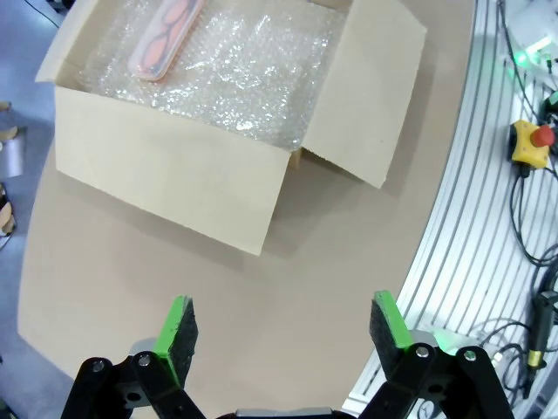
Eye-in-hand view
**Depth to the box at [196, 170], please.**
approximately 0.335 m

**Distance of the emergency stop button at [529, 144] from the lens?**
approximately 0.466 m

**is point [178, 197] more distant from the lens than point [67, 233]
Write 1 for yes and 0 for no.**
0

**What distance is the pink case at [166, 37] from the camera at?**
approximately 0.390 m

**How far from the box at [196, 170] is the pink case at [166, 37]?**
approximately 0.228 m

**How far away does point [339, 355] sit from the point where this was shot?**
approximately 0.398 m

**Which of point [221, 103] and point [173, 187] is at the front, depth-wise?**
point [173, 187]

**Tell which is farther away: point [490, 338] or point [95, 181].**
point [490, 338]

